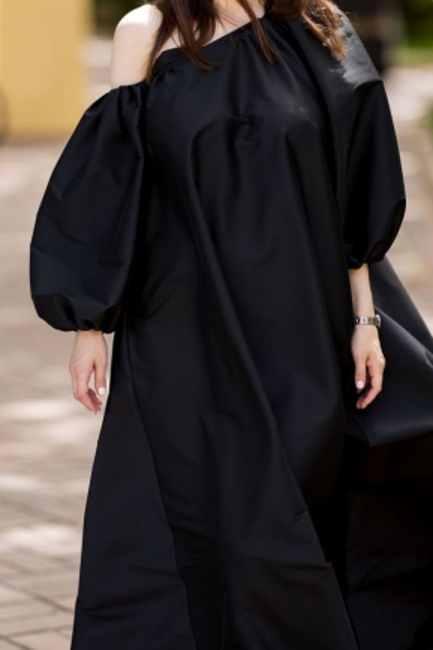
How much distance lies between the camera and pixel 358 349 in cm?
367

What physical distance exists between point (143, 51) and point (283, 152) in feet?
1.18

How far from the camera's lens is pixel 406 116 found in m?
18.4

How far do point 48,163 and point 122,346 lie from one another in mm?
12359

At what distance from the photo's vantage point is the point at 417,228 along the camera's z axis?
12.4 metres

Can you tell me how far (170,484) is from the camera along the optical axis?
3.58 meters

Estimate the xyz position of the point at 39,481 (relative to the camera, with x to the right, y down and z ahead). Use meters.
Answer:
(-0.63, 0.55, 6.47)

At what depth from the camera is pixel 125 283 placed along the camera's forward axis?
3565mm

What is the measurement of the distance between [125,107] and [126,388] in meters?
0.56

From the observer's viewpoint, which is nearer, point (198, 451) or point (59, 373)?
point (198, 451)

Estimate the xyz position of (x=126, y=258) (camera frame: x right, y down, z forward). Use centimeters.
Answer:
(-18, -13, 357)

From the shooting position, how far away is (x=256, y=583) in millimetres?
3494

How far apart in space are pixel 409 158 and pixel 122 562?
40.6 feet

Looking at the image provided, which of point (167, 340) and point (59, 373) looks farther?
point (59, 373)

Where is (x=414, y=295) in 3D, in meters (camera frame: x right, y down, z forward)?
(1.08, -0.16, 9.98)

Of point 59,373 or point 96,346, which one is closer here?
point 96,346

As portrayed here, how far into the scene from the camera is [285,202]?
3567 millimetres

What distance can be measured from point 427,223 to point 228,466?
917cm

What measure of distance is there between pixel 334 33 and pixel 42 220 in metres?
0.70

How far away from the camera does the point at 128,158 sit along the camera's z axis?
3644 millimetres

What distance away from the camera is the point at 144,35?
12.0 feet
